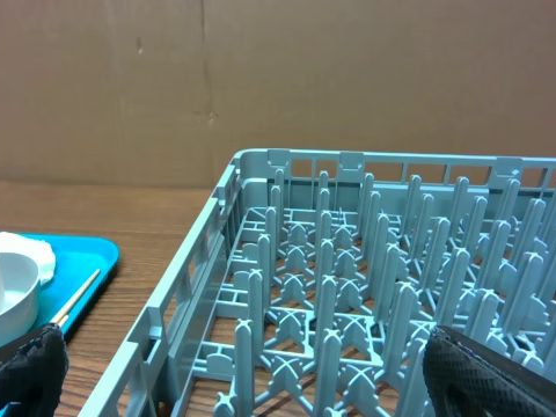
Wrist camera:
[request] Say how far point (191, 373) is from point (248, 123). Report lengths in meters. Reply in plain English.
[reply] The direct distance between point (191, 373) and point (248, 123) works out to 0.401 m.
[request] Estimate depth: point (432, 118). Report lengths in meters. Reply in plain English.
[reply] Point (432, 118) has a depth from the camera of 0.571 m.
[request] So how far away from us is point (248, 123) in this picture, in meters? Reply in plain English.
[reply] Looking through the camera, point (248, 123) is about 0.585 m away.
[request] Is point (191, 373) less than 0.4 m away from where the picture was taken? True or false?
[reply] True.
